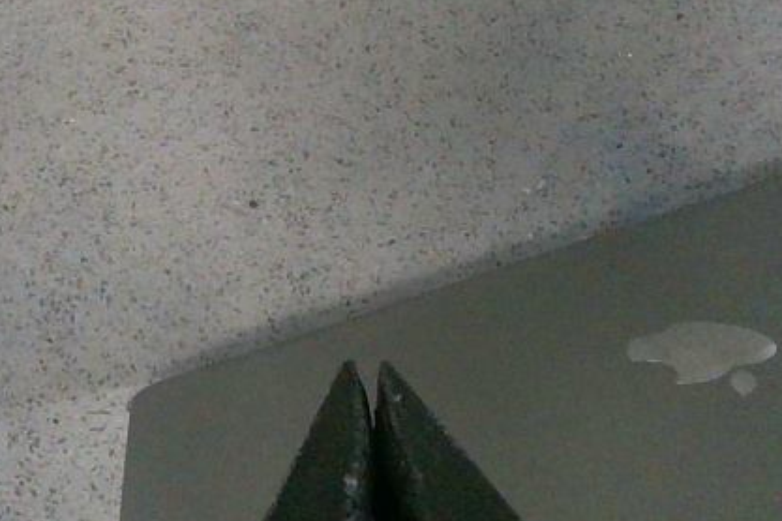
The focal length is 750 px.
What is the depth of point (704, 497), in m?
0.250
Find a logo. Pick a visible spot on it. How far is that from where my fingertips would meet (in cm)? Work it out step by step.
Where the fingertips would meet: at (352, 391), depth ≈ 10.2 cm
Logo: at (702, 351), depth ≈ 27.3 cm
Forward = object depth − fingertip depth = 27.3 − 10.2 = 17.1 cm
Right of the fingertips ≈ 14.4 cm
Down from the fingertips ≈ 2.2 cm
Distance = √(forward² + right² + down²) = √(17.1² + 14.4² + 2.2²) = 22.5 cm
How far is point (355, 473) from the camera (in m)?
0.076
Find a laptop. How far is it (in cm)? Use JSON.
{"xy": [664, 385], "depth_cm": 26.7}
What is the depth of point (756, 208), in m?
0.294
